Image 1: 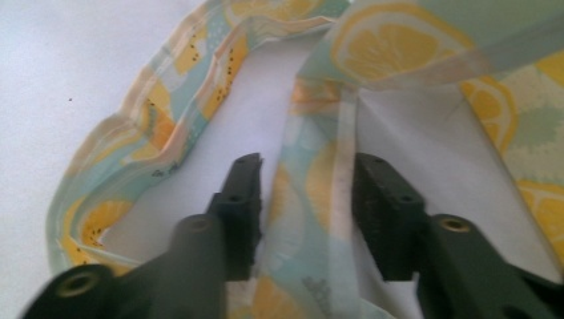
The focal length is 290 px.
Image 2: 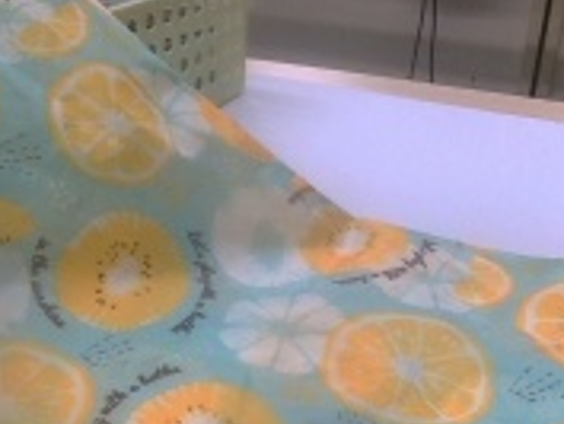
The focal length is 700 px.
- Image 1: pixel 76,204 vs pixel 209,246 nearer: pixel 209,246
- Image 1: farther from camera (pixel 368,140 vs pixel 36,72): pixel 36,72
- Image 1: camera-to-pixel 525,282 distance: 61 millimetres
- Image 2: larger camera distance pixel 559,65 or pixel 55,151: pixel 559,65
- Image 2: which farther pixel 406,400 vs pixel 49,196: pixel 49,196
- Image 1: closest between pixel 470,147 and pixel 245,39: pixel 470,147
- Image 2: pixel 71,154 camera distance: 247 millimetres
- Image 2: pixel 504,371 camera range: 217 millimetres
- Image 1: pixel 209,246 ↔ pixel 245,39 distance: 139 millimetres
